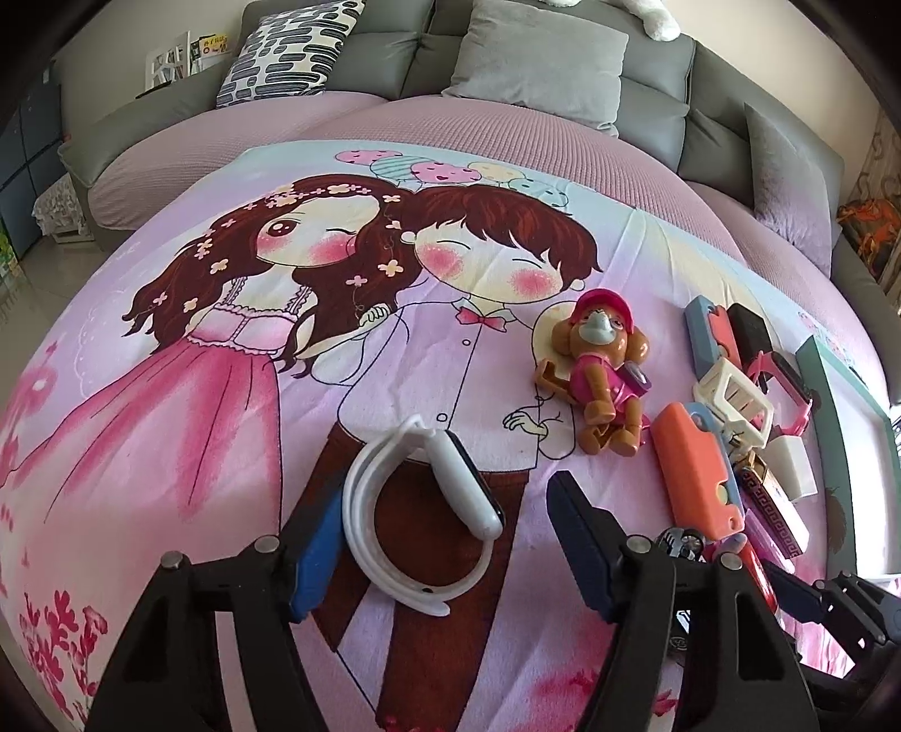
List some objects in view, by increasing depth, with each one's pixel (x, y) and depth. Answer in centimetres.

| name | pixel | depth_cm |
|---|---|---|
| white smartwatch | [458, 479] | 9.6 |
| orange plastic toy | [701, 486] | 11.3 |
| brown monkey toy | [606, 347] | 14.1 |
| orange plastic toy | [721, 330] | 17.7 |

